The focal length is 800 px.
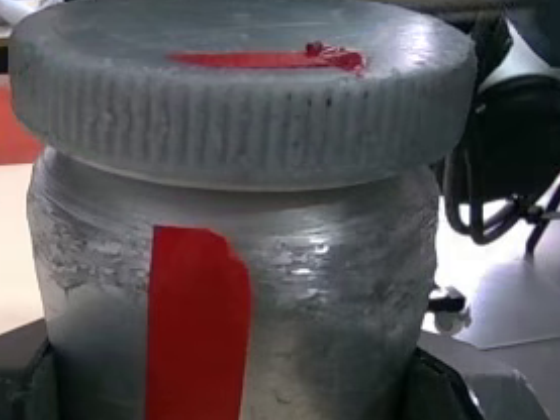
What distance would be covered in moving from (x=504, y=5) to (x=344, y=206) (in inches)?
1.75

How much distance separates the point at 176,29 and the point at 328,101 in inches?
0.84

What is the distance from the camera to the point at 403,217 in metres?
0.076

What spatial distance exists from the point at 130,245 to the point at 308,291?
0.016 metres

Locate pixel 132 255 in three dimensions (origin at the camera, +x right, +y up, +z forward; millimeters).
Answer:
(-13, -4, 71)

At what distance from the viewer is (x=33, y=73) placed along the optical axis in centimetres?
7.2

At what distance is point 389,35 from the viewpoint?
0.082 meters

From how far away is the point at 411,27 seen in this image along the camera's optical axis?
8.6 centimetres

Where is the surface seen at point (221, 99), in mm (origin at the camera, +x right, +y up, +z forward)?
(-5, 9, 65)

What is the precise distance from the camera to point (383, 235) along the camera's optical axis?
0.245 ft

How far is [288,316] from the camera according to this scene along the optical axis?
0.235 ft

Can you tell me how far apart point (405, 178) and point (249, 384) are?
2.4 cm

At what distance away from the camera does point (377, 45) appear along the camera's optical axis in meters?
0.078

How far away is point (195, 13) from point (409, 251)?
0.034 metres

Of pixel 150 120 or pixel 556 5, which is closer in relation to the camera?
pixel 150 120

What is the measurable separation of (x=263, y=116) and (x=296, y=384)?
0.026m

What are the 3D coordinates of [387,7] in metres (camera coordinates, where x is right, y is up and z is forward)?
(0.012, 0.023, 0.095)

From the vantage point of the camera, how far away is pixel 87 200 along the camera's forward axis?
72 mm

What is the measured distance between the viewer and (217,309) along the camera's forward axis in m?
0.071
